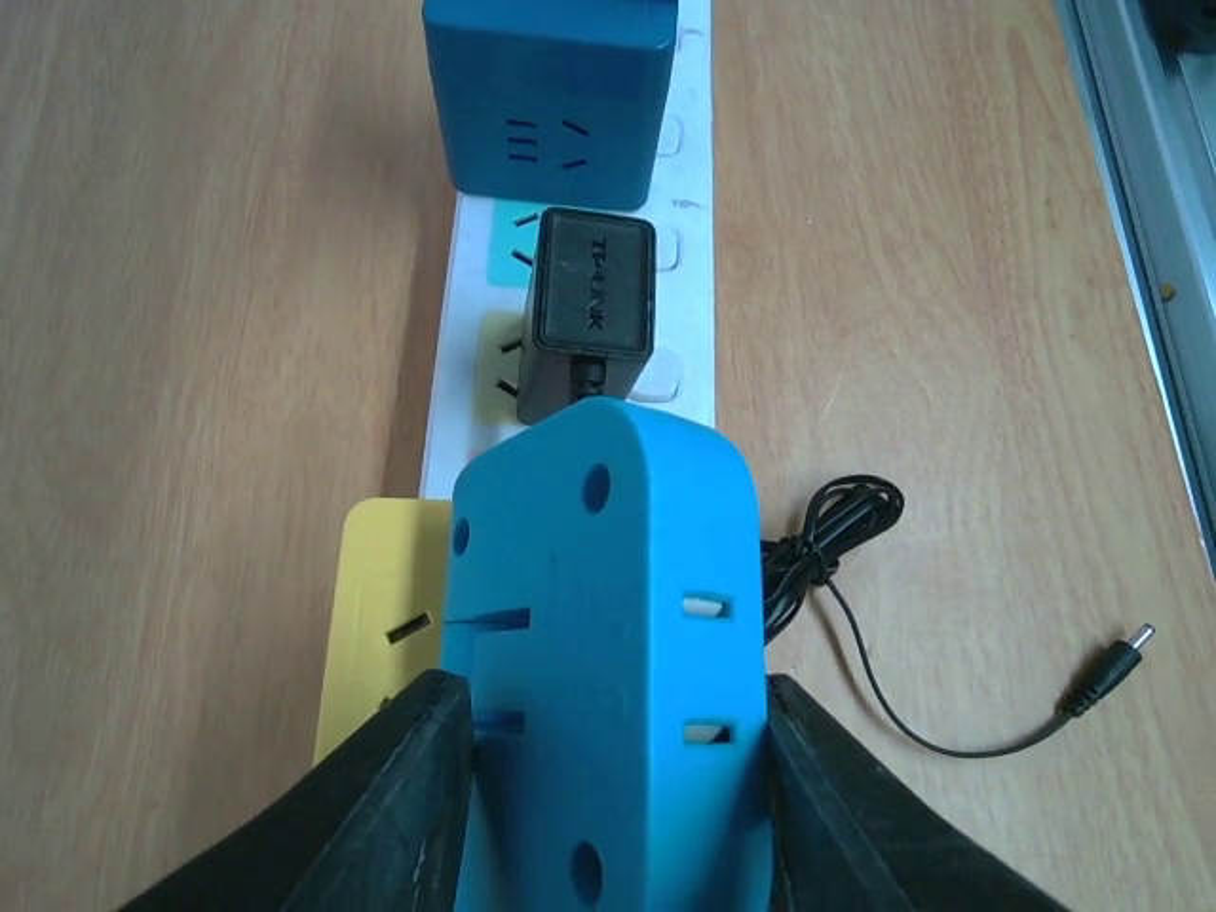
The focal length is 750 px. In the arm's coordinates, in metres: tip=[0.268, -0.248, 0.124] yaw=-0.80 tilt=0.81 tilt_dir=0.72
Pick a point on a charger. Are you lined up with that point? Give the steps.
Charger: pixel (589, 314)
Going straight down, the gripper lands at: (606, 713)
Error right in the image: about -0.002 m
Error up in the image: about 0.080 m
Image right, in the arm's axes = (cos(yaw), sin(yaw)) = (cos(-0.80), sin(-0.80)) = (0.697, -0.717)
Image up, in the arm's axes = (-sin(yaw), cos(yaw)) = (0.717, 0.697)
Move = error right * image right + error up * image up = -0.002 * (0.697, -0.717) + 0.080 * (0.717, 0.697) = (0.056, 0.057) m
New position = tip + move = (0.268, -0.248) + (0.056, 0.057) = (0.324, -0.191) m
Distance to move = sqrt(0.056^2 + 0.057^2) = 0.080 m
Lined up (within 0.02 m)? 0.080 >= 0.02, so no
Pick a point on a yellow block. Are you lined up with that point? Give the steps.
Yellow block: pixel (386, 622)
Going straight down, the gripper lands at: (606, 713)
Error right in the image: about -0.035 m
Error up in the image: about 0.014 m
Image right, in the arm's axes = (cos(yaw), sin(yaw)) = (cos(-0.80), sin(-0.80)) = (0.697, -0.717)
Image up, in the arm's axes = (-sin(yaw), cos(yaw)) = (0.717, 0.697)
Move = error right * image right + error up * image up = -0.035 * (0.697, -0.717) + 0.014 * (0.717, 0.697) = (-0.014, 0.035) m
New position = tip + move = (0.268, -0.248) + (-0.014, 0.035) = (0.254, -0.213) m
Distance to move = sqrt((-0.014)^2 + 0.035^2) = 0.038 m
Lined up (within 0.02 m)? 0.038 >= 0.02, so no
